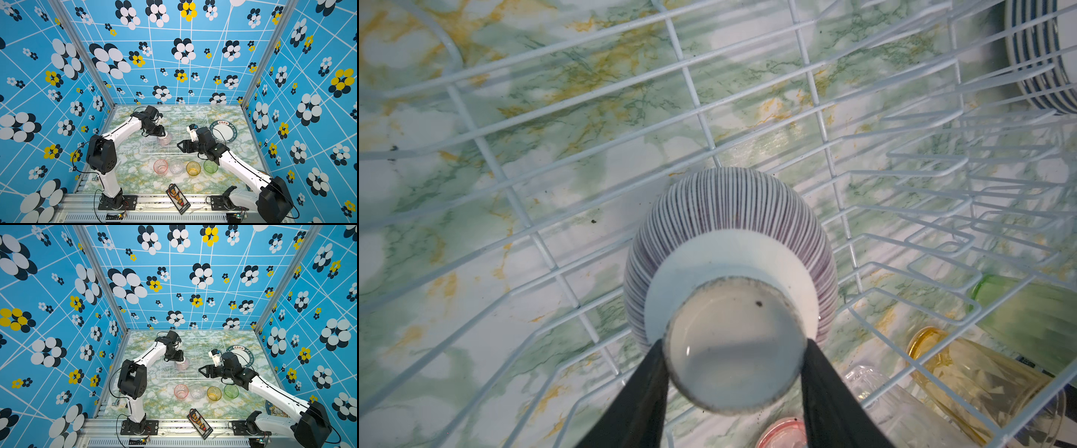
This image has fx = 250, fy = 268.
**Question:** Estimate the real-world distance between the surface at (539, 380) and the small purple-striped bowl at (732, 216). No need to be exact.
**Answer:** 18 centimetres

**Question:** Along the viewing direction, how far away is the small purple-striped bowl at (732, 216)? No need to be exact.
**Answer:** 10 centimetres

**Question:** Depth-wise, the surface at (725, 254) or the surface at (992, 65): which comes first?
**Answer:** The surface at (725, 254)

